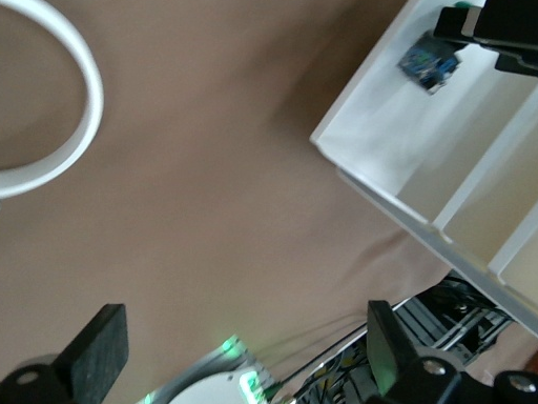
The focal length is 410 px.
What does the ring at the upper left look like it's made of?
Smooth plastic, it seems
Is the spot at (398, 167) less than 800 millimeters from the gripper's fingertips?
Yes
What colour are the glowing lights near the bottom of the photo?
Green
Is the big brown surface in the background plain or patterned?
Plain, with soft shadows
